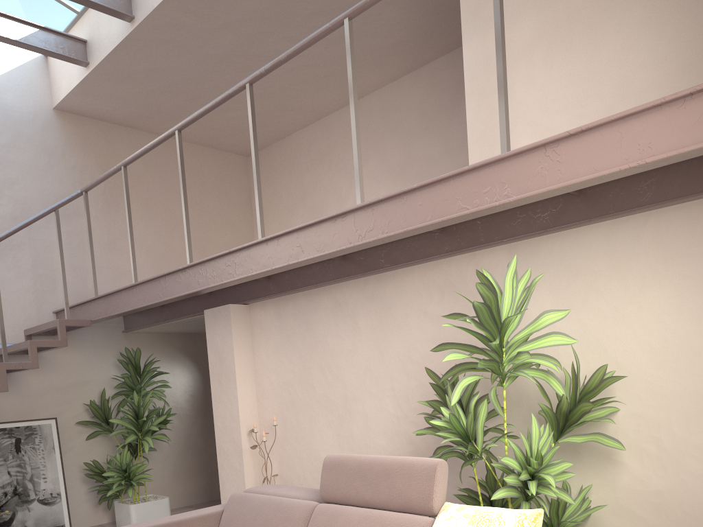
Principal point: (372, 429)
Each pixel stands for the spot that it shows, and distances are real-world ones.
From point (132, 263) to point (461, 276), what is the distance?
2.84 meters

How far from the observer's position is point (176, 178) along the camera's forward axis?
7.21 metres

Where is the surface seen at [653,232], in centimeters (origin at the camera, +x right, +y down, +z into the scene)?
(132, -92, 292)

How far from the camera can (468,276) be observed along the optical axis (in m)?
3.66

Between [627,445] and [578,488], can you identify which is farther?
[578,488]

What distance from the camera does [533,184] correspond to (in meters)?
2.56

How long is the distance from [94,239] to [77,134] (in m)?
1.06

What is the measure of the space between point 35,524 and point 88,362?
172 centimetres

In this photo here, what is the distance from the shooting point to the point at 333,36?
529 cm

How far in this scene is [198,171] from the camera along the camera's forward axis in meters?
7.41

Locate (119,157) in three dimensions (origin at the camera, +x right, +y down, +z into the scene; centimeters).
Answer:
(-274, -295, 674)

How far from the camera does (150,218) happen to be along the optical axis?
6995 millimetres

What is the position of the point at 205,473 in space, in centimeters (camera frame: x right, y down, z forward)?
(-202, 53, 751)

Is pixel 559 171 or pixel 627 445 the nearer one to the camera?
pixel 559 171

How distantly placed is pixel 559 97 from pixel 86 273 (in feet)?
16.8

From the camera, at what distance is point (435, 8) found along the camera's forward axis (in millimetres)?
4993

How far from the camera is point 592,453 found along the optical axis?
324 cm

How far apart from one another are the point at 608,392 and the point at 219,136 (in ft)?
19.6

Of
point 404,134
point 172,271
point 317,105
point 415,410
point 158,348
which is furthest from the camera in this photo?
point 158,348

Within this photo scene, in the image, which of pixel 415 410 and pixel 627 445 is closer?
pixel 627 445

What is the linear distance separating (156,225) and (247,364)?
2926 mm

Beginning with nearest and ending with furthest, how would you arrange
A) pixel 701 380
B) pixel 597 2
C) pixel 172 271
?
pixel 701 380 < pixel 597 2 < pixel 172 271

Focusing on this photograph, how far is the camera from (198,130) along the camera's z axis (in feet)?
23.0
